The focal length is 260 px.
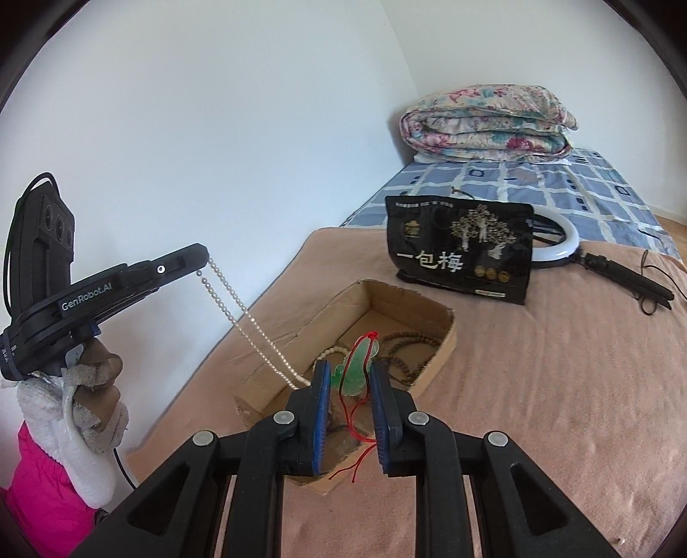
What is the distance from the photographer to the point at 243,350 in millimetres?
459

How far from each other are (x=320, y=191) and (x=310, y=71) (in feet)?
1.290

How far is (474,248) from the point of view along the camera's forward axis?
34.3 cm

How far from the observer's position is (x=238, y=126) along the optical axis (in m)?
0.456

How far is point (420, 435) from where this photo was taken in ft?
0.233

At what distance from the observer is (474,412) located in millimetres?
249

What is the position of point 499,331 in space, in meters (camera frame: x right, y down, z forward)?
(0.212, 0.048, 0.314)

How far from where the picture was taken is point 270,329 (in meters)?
0.479

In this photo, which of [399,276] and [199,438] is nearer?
[199,438]

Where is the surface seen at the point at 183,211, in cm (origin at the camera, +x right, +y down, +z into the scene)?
(-30.2, -16.1, 41.5)

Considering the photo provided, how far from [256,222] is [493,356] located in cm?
52.7

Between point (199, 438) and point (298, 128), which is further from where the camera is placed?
point (298, 128)

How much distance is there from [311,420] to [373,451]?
0.226m

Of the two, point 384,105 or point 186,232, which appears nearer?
point 186,232

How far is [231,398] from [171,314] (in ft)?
0.666

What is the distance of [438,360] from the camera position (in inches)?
10.91

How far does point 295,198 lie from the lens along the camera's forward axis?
63.1cm

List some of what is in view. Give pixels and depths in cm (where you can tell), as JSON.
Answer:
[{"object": "pearl necklace", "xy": [233, 294]}, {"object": "green jade pendant", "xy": [359, 369], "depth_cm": 12.1}, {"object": "cardboard box", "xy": [434, 352]}]
